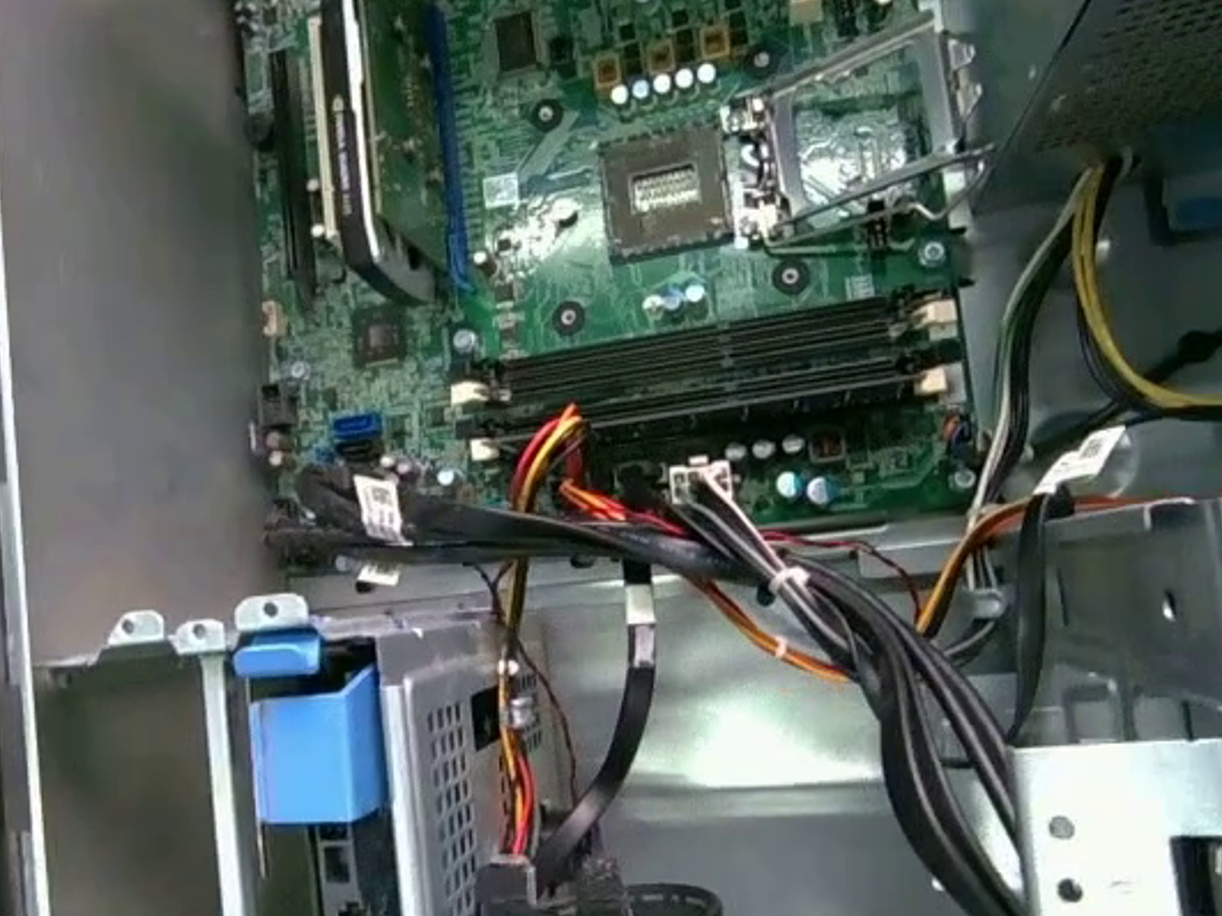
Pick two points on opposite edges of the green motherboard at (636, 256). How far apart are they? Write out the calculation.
Real span ≈ 24.7 cm
Endpoints: (261, 256), (960, 256)
Span in pixels = 960 - 261 = 699 px
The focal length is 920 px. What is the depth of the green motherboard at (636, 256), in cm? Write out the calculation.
Distance from the camera = focal length * real span / span in pixels = 920 * 24.7 / 699 = 32.5 cm
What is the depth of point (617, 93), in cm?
30.7
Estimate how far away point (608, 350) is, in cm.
30.8
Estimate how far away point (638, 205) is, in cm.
31.2
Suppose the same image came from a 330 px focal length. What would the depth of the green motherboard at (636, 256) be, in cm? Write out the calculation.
Distance from the camera = focal length * real span / span in pixels = 330 * 24.7 / 699 = 11.7 cm
